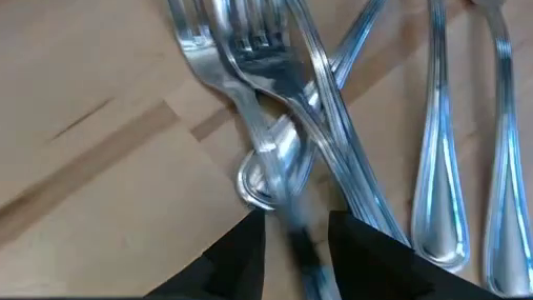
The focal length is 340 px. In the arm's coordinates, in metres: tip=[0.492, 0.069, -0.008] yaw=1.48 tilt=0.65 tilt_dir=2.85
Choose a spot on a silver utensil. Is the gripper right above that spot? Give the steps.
Silver utensil: at (510, 256)
Spot straight below the gripper: (299, 228)
Error right in the image ≈ 0.076 m
Error up in the image ≈ -0.009 m
Image right, in the arm's axes = (cos(yaw), sin(yaw)) = (cos(1.48), sin(1.48)) = (0.091, 0.996)
Image up, in the arm's axes = (-sin(yaw), cos(yaw)) = (-0.996, 0.091)
Move = error right × image right + error up × image up = 0.076 × (0.091, 0.996) + (-0.009) × (-0.996, 0.091) = (0.016, 0.075) m
Target = tip + move = (0.492, 0.069) + (0.016, 0.075) = (0.508, 0.144) m
Distance to move = √(0.016² + 0.075²) = 0.077 m
Lined up (within 0.02 m)? 0.077 ≥ 0.02, so no
